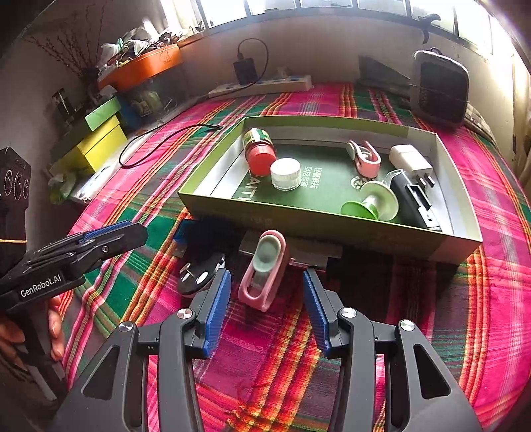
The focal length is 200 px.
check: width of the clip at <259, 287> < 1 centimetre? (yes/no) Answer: no
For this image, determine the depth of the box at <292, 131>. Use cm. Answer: 23.0 centimetres
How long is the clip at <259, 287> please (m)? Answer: 0.047 metres
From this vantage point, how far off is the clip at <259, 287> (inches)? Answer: 4.6 inches
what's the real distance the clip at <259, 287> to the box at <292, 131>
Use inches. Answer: 7.5 inches
